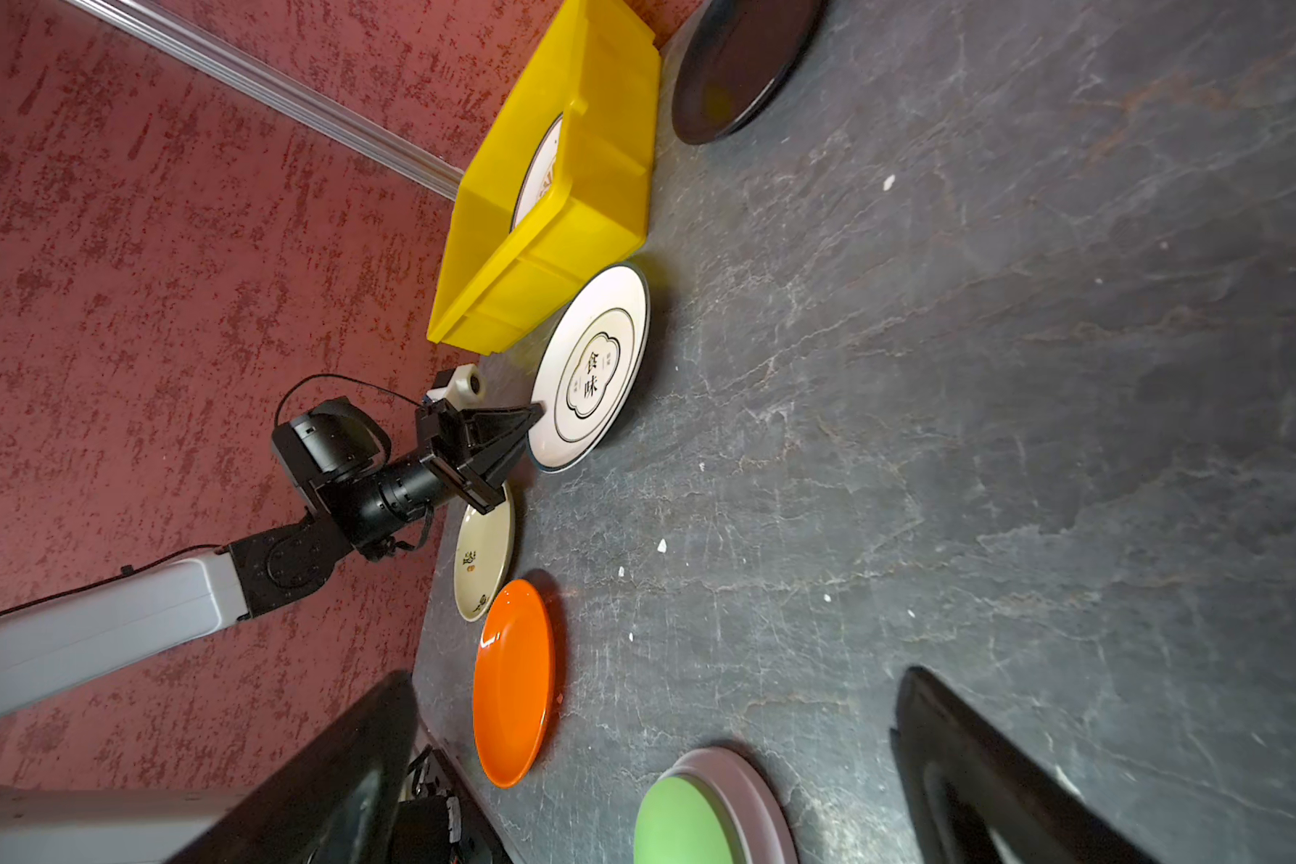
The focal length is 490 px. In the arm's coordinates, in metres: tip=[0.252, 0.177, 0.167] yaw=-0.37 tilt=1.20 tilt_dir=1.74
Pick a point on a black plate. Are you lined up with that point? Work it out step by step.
Black plate: at (750, 38)
Where the gripper would land if lowered straight down: (975, 691)
Error right in the picture ≈ -0.033 m
Error up in the picture ≈ 0.420 m
Picture right, in the arm's axes = (cos(yaw), sin(yaw)) = (cos(-0.37), sin(-0.37)) = (0.932, -0.362)
Picture up, in the arm's axes = (-sin(yaw), cos(yaw)) = (0.362, 0.932)
Move = error right × picture right + error up × picture up = -0.033 × (0.932, -0.362) + 0.420 × (0.362, 0.932) = (0.121, 0.403) m
New position = tip + move = (0.252, 0.177) + (0.121, 0.403) = (0.373, 0.580) m
Distance to move = √(0.121² + 0.403²) = 0.421 m
Lined up (within 0.02 m)? 0.421 ≥ 0.02, so no
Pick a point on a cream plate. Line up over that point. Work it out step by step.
Cream plate: at (591, 360)
Where the gripper would land if lowered straight down: (975, 691)
Error right in the picture ≈ -0.235 m
Error up in the picture ≈ 0.244 m
Picture right, in the arm's axes = (cos(yaw), sin(yaw)) = (cos(-0.37), sin(-0.37)) = (0.932, -0.362)
Picture up, in the arm's axes = (-sin(yaw), cos(yaw)) = (0.362, 0.932)
Move = error right × picture right + error up × picture up = -0.235 × (0.932, -0.362) + 0.244 × (0.362, 0.932) = (-0.131, 0.312) m
New position = tip + move = (0.252, 0.177) + (-0.131, 0.312) = (0.121, 0.489) m
Distance to move = √((-0.131)² + 0.312²) = 0.338 m
Lined up before moving (within 0.02 m)? 0.338 ≥ 0.02, so no
